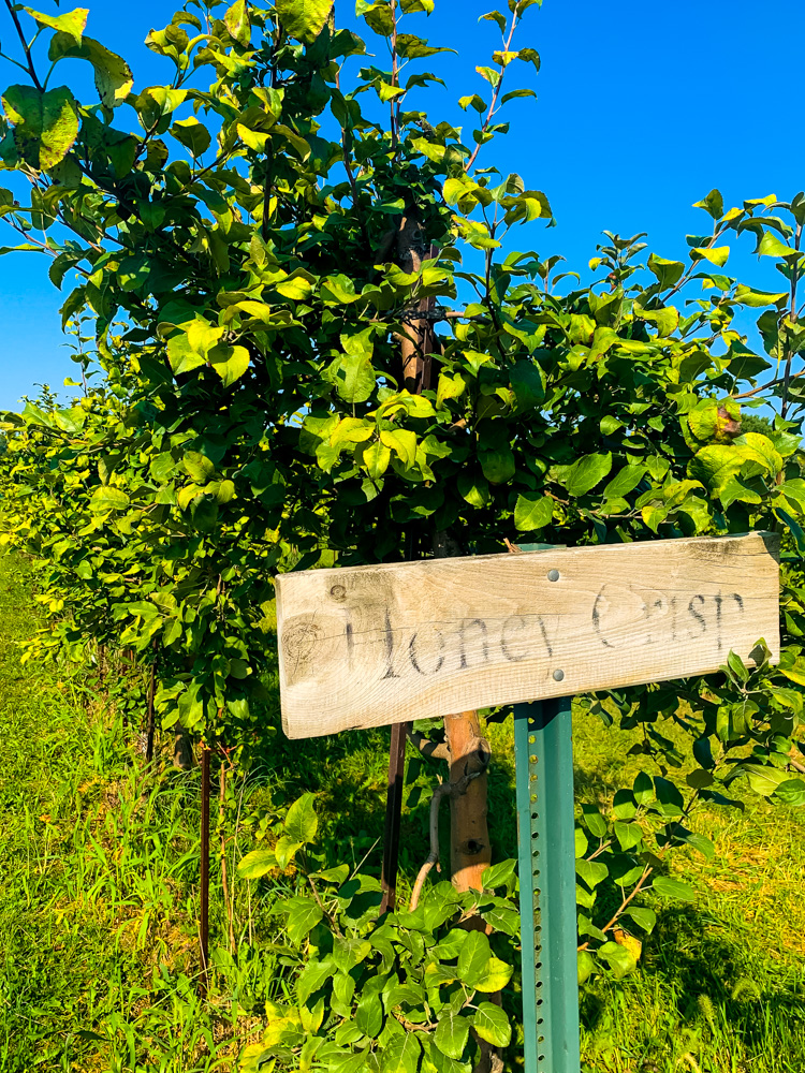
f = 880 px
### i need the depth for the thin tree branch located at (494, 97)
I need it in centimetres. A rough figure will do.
Relative to the camera, the thin tree branch located at (494, 97) sits at a depth of 114 cm.

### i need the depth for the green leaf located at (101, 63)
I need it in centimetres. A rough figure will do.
Relative to the camera, the green leaf located at (101, 63) sits at a depth of 80 cm.

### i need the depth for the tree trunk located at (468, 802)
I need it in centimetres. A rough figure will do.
Relative to the camera, the tree trunk located at (468, 802) sits at a depth of 131 cm.

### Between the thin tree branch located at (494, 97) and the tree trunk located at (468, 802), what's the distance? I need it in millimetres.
The actual distance between the thin tree branch located at (494, 97) and the tree trunk located at (468, 802) is close to 979 mm.

